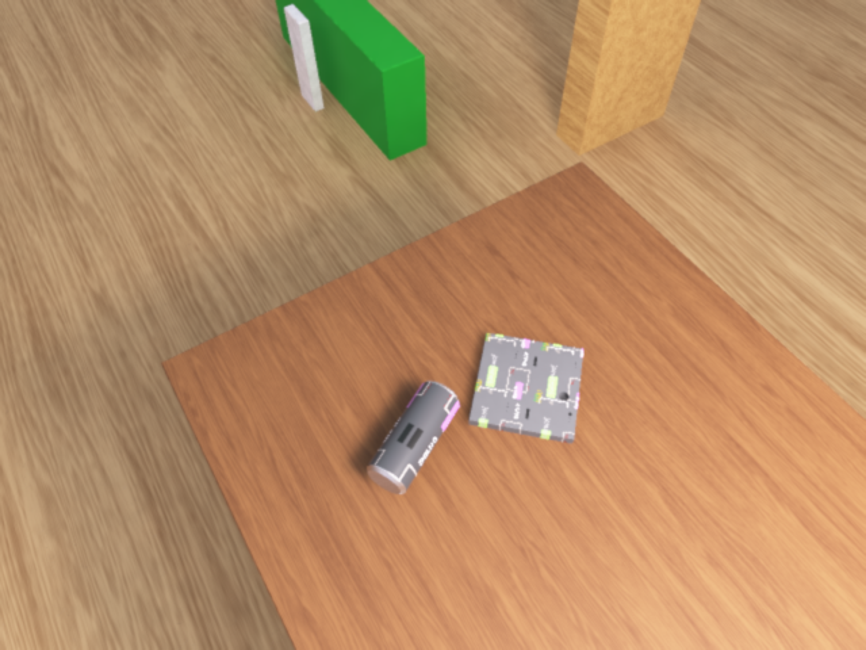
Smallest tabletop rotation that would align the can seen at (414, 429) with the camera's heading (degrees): 31
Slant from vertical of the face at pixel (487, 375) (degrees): 90
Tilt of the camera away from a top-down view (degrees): 34
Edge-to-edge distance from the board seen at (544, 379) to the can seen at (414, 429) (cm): 1.6
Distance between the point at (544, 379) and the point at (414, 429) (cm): 18.9
